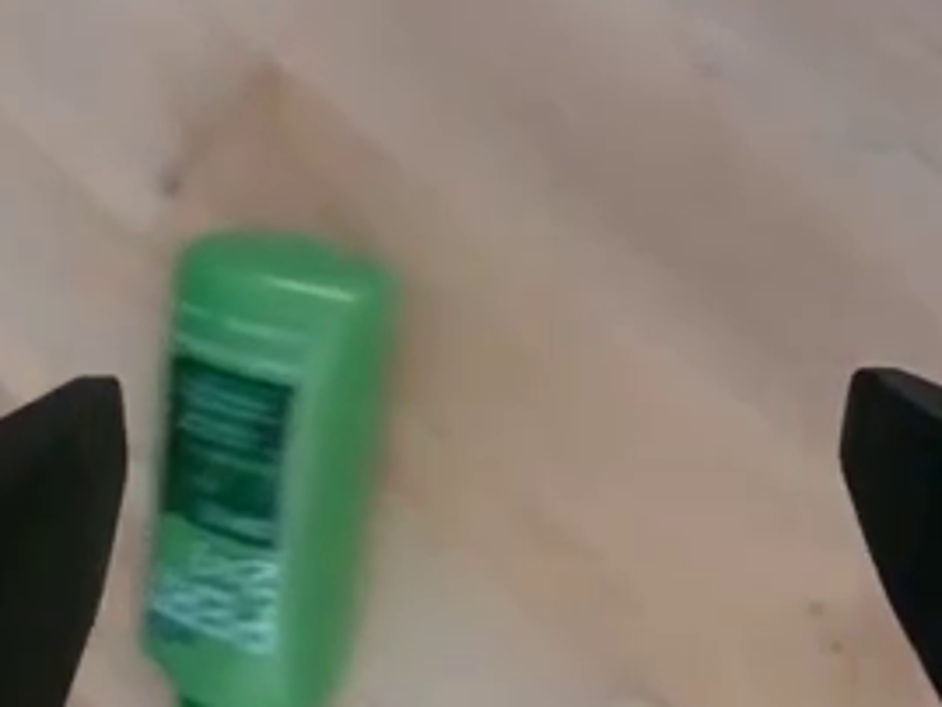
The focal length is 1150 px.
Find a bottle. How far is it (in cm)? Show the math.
Pixel: (250, 491)
Opposite edges: (159, 507), (358, 525)
Size in pixels = √((358 - 159)² + (525 - 507)²) = 200 px
True size ≈ 3.4 cm
Depth = focal length × true size / size in pixels = 1150 × 3.4 / 200 = 19.6 cm
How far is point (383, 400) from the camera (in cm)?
20.1
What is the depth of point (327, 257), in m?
0.19
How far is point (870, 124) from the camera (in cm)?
16.8
